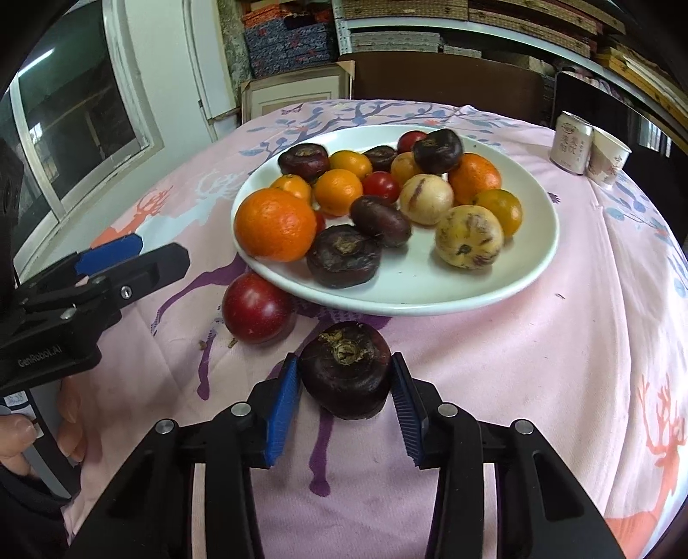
Would you mind estimating how wide the dark purple fruit at 345,370 is? I need it in cm. about 3.9 centimetres
Who is nearer to the camera, the loose red fruit at 257,308 or the dark purple fruit at 345,370? the dark purple fruit
Find the distance between the white plate at 430,293 and the camera. I need it in cm. about 14.7 centimetres
please estimate depth for the bench at 538,366
I need it in cm. about 11.6 centimetres
